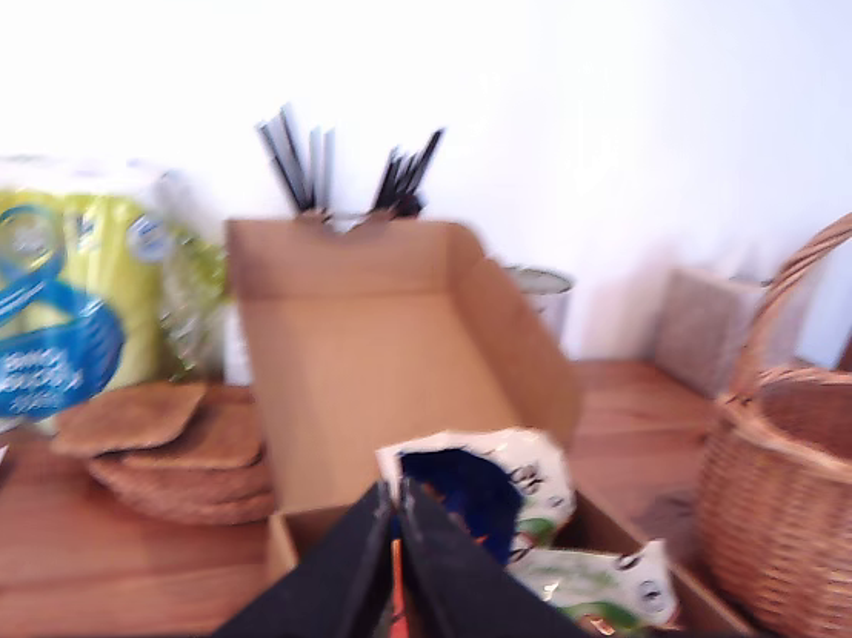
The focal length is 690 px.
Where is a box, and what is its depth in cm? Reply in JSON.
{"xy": [388, 334], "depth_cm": 53.7}
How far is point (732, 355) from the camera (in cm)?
76.0
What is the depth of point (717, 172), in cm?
81.7
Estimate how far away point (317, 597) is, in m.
0.088
